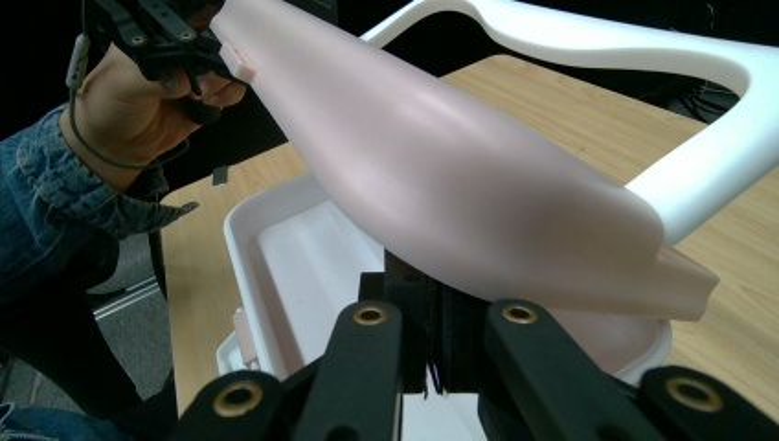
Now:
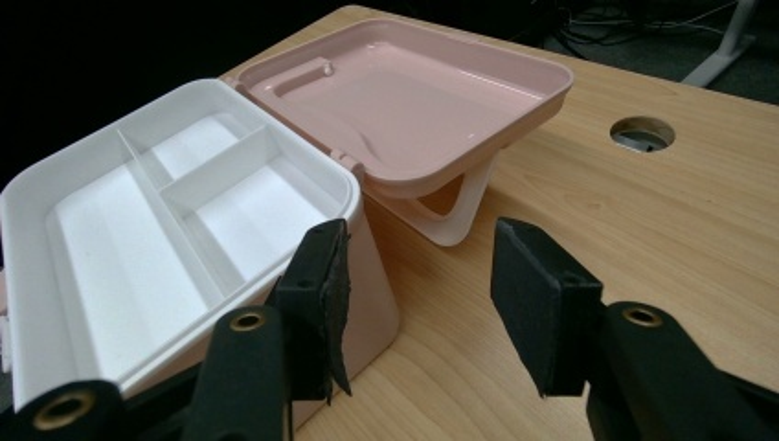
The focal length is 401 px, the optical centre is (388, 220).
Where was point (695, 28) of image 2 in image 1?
out of view
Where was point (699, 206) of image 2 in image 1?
out of view
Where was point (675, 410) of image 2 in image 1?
on the gripper
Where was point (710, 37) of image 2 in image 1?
out of view
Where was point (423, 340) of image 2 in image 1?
out of view
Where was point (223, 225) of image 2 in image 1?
hidden
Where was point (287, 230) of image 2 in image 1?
hidden
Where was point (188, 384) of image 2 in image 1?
on the gripper
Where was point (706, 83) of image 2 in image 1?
out of view
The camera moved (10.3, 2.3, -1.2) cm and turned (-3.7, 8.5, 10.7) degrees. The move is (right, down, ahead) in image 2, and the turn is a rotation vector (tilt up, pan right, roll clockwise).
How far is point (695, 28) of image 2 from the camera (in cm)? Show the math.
Same point in image 1: out of view, so can't triangulate
Depth by eye ≈ 155.3 cm
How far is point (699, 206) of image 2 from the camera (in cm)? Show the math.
Same point in image 1: out of view, so can't triangulate
Depth by eye ≈ 29.1 cm
